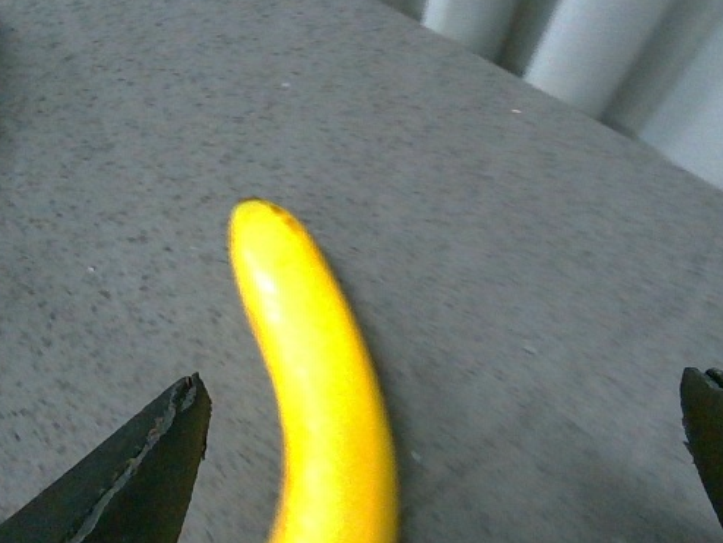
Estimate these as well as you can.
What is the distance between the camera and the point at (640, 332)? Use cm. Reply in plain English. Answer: Looks like 25.8 centimetres.
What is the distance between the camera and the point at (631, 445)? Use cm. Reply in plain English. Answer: Looks like 22.7 centimetres.
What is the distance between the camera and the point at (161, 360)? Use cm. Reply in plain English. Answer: Looks like 23.3 centimetres.
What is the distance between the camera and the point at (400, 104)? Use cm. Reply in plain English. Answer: Looks like 32.1 centimetres.
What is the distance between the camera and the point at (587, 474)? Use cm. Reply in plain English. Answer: Looks like 21.9 centimetres.
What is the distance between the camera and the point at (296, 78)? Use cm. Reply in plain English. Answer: Looks like 32.4 centimetres.
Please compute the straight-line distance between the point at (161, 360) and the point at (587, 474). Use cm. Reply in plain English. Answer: Best guess: 17.1 centimetres.
